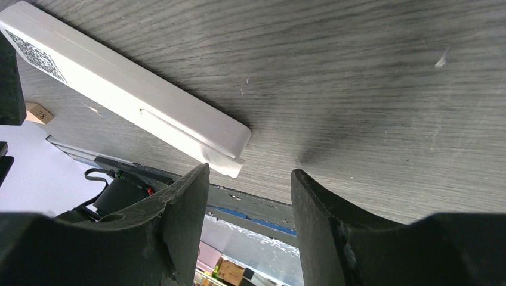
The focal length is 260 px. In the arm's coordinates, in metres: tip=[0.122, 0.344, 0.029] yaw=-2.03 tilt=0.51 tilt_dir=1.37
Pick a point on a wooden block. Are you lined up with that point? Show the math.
Wooden block: pixel (39, 115)
Going straight down, the gripper lands at: (262, 150)
Gap right in the picture ~ -0.306 m
Gap up in the picture ~ -0.123 m (measured parallel to the ground, though from here the point appears above the landing spot)
Picture right, in the arm's axes = (cos(yaw), sin(yaw)) = (cos(-2.03), sin(-2.03)) = (-0.443, -0.896)
Picture up, in the arm's axes = (-sin(yaw), cos(yaw)) = (0.896, -0.443)
Move = gap right * picture right + gap up * picture up = -0.306 * (-0.443, -0.896) + (-0.123) * (0.896, -0.443) = (0.025, 0.329) m
Target = tip + move = (0.122, 0.344) + (0.025, 0.329) = (0.147, 0.673) m
Distance to move = sqrt(0.025**2 + 0.329**2) = 0.330 m
Lined up (within 0.02 m)? 0.330 >= 0.02, so no
